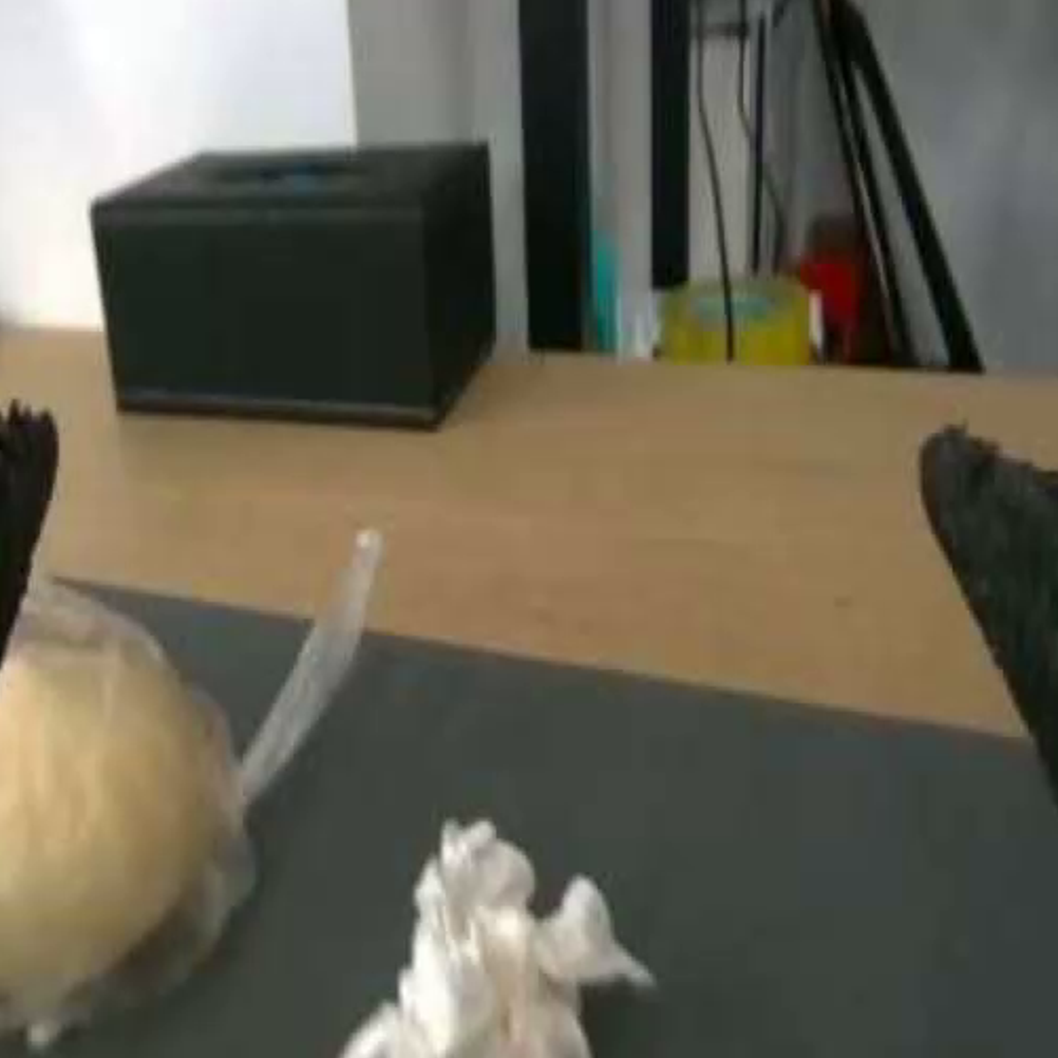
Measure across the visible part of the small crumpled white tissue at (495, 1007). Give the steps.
Physical size ≈ 4.2 cm
Edges: (407, 965), (595, 1056)
Apparent size = √((595 - 407)² + (1056 - 965)²) = 209 px
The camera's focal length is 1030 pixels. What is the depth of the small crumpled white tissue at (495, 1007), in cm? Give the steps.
Depth = focal length · physical size / apparent size = 1030 · 4.2 / 209 = 20.7 cm
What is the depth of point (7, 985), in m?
0.239
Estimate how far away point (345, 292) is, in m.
0.517
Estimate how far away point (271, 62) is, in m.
0.635
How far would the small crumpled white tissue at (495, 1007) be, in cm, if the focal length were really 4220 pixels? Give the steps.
Depth = focal length · physical size / apparent size = 4220 · 4.2 / 209 = 84.8 cm
